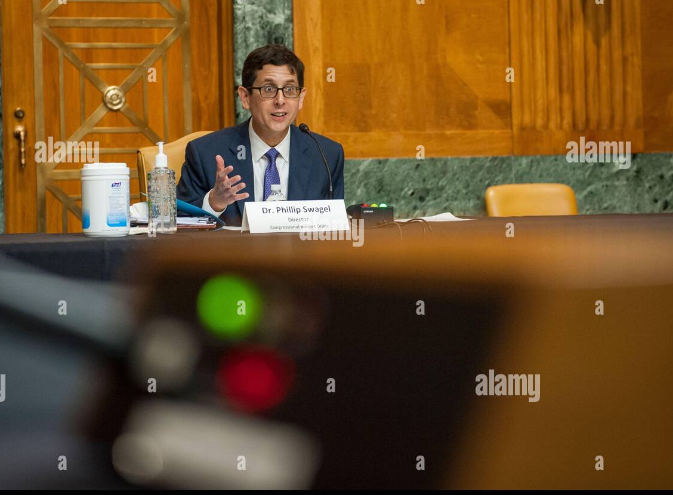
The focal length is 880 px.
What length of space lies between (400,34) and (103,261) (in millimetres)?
3347

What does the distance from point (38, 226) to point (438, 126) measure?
86.2 inches

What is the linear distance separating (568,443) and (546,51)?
3.45 meters

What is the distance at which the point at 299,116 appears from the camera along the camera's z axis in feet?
15.2

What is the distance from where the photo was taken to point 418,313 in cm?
181

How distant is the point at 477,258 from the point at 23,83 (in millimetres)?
3479

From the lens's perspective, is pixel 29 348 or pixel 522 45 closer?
pixel 29 348

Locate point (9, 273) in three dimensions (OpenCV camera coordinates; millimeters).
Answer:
(-625, 49, 1681)

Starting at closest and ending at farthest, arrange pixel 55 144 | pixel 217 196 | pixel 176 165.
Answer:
pixel 217 196
pixel 176 165
pixel 55 144

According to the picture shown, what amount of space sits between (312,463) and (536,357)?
0.50 meters

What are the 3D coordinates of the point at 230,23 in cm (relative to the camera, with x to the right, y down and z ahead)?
(-56, -119, 469)

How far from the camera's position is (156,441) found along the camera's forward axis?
5.57 ft

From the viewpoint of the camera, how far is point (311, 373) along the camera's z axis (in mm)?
1775

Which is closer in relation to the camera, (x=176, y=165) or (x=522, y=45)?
(x=176, y=165)

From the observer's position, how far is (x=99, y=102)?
4.71m

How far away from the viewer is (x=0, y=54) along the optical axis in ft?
14.9

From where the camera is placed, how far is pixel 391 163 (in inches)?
187

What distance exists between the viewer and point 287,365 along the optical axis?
1.76 meters

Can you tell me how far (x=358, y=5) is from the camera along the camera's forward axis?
470 centimetres

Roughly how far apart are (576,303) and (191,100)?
335 centimetres

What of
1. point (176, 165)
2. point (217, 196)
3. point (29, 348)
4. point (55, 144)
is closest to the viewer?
point (29, 348)

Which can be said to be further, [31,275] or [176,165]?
[176,165]

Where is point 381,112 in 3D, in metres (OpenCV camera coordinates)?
(0.24, -0.72, 4.74)
